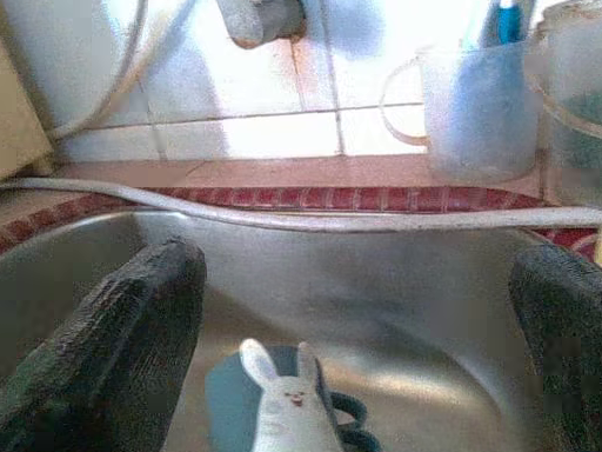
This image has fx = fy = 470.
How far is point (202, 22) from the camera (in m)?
0.375
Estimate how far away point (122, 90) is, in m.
0.435
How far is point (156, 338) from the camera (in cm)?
7.4
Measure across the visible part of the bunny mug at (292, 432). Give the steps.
Physical size ≈ 7.7 cm
Edge pixels: (209, 438), (339, 429)
Size in the image = √((339 - 209)² + (438 - 429)²) = 130 px
